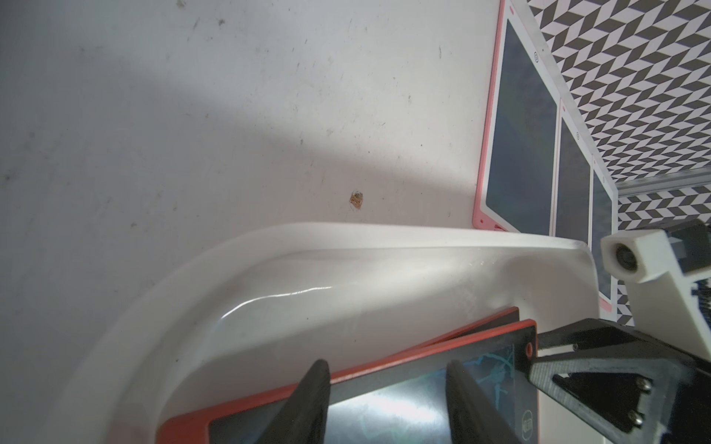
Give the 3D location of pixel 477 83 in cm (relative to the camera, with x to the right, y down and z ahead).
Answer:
(12.2, -16.4, 28.8)

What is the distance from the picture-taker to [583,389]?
0.537 ft

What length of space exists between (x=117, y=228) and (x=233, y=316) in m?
0.057

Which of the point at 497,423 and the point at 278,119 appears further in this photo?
the point at 278,119

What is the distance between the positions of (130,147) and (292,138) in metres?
0.072

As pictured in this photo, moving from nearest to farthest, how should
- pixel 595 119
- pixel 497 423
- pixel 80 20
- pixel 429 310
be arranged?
pixel 497 423 → pixel 80 20 → pixel 429 310 → pixel 595 119

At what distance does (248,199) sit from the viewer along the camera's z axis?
0.423ft

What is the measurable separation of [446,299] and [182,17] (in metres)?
0.236

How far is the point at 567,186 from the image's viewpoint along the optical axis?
1.448ft

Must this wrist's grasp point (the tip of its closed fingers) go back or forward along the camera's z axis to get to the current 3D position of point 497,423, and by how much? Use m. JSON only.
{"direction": "back", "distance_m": 0.032}

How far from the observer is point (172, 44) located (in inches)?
4.59

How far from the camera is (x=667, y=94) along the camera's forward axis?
1.386ft

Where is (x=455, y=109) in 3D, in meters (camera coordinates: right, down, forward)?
(0.086, -0.120, 0.256)

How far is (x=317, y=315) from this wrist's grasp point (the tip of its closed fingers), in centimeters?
6.0

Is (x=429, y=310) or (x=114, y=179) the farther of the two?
(x=429, y=310)

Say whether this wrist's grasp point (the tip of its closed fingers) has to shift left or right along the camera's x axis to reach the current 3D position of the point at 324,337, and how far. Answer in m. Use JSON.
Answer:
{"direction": "left", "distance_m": 0.028}

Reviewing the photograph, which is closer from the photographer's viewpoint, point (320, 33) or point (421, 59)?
point (320, 33)

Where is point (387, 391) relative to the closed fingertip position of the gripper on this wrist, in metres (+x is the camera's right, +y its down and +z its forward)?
(0.008, 0.029, 0.040)

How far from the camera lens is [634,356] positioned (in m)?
0.148

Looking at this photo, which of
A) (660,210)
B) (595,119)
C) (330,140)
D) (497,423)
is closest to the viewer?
(497,423)

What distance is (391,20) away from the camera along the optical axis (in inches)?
8.25

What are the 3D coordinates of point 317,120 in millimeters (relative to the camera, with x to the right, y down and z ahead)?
(-35, -68, 159)

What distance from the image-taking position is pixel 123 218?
0.330 feet

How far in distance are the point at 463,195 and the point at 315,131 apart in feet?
0.529

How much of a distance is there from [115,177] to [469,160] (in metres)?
0.270

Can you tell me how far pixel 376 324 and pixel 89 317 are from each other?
0.449ft

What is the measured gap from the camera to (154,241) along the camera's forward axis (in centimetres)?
10.5
